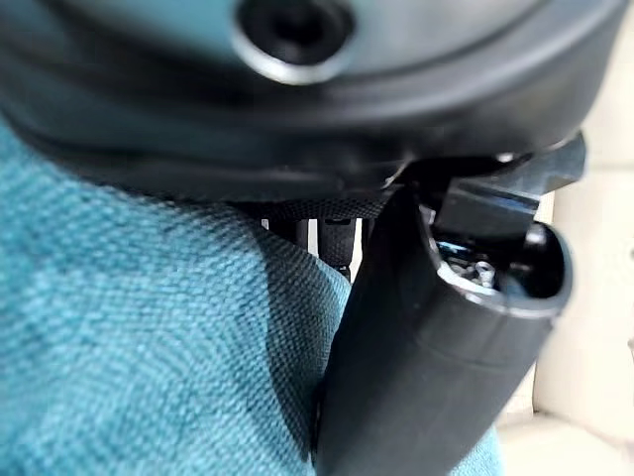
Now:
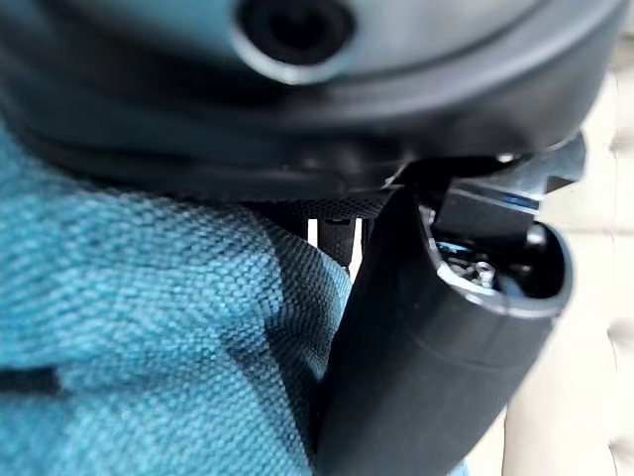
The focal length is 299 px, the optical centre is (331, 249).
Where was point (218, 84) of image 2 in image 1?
on the gripper
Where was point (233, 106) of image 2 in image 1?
on the gripper
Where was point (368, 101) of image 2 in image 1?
moved
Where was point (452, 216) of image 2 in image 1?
on the gripper
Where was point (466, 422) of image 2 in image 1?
on the gripper
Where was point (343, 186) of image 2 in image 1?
on the gripper
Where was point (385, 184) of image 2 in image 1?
on the gripper
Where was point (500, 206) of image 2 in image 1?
on the gripper
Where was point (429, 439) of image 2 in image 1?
on the gripper
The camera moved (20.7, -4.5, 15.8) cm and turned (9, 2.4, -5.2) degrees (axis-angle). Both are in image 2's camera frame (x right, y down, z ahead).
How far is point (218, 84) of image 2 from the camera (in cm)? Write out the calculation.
Match in image 1: it moves with the camera, so can't triangulate
Depth by eye ≈ 4.6 cm
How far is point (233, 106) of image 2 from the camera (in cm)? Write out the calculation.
Match in image 1: it moves with the camera, so can't triangulate
Depth by eye ≈ 4.8 cm
